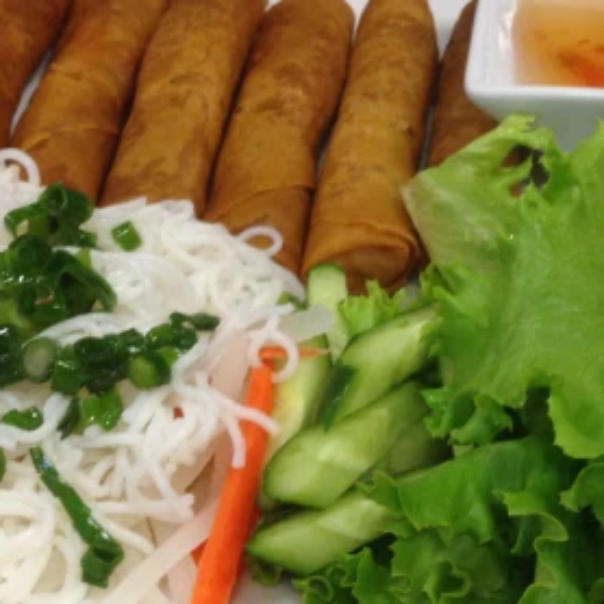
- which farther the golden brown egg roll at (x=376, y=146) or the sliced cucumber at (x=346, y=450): The golden brown egg roll.
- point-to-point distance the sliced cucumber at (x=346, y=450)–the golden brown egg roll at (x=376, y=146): 5 inches.
